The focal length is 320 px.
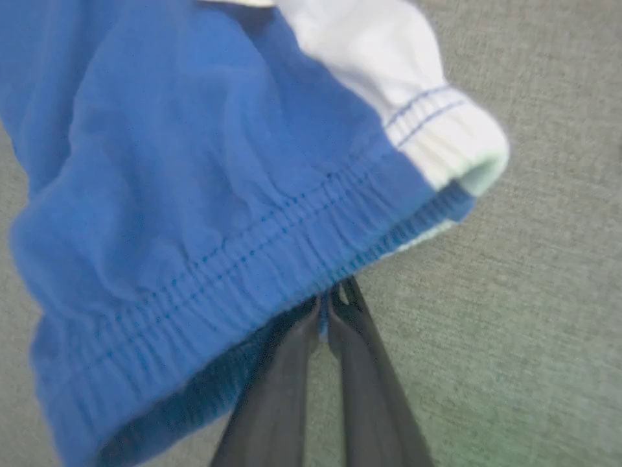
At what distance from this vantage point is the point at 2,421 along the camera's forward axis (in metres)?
0.139

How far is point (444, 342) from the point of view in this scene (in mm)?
94

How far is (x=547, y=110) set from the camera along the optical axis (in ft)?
0.315

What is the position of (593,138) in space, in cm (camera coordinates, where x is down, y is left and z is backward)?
(-2.8, -8.3, -9.2)

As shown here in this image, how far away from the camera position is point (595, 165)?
90mm

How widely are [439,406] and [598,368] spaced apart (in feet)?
0.140

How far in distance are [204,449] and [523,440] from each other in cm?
9.8

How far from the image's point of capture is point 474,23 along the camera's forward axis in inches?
4.21

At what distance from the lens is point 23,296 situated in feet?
0.459

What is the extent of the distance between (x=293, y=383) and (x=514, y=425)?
67 mm

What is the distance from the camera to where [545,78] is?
0.098 m

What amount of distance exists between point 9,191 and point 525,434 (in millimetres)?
227

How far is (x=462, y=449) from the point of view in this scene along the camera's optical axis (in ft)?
0.292

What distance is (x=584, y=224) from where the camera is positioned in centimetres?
8.9

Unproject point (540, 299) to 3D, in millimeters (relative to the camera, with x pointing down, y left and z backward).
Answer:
(18, -64, -89)

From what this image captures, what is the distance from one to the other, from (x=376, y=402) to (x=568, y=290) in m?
0.067

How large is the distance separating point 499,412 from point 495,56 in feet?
0.358

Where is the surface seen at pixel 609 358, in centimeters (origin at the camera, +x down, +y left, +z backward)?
(3.3, -7.9, -8.3)
